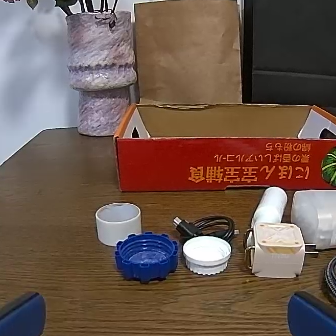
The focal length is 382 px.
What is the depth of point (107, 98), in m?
0.694
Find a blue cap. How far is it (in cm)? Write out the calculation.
Pixel: (145, 256)
Opposite edges: (115, 261), (178, 252)
Span in pixels = sqrt((178 - 115)^2 + (261 - 252)^2) = 64 px
Physical span: about 5.2 cm
Distance = focal length * physical span / span in pixels = 382 * 5.2 / 64 = 31.0 cm
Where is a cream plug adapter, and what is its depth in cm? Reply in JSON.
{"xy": [275, 251], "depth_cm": 29.9}
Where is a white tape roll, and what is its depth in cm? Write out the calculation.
Pixel: (119, 223)
Opposite edges: (95, 227), (141, 221)
Span in pixels = sqrt((141 - 95)^2 + (227 - 221)^2) = 46 px
Physical span: about 4.3 cm
Distance = focal length * physical span / span in pixels = 382 * 4.3 / 46 = 35.7 cm
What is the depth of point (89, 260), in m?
0.341
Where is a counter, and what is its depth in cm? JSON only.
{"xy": [47, 187], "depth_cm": 49.9}
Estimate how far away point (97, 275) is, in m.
0.321
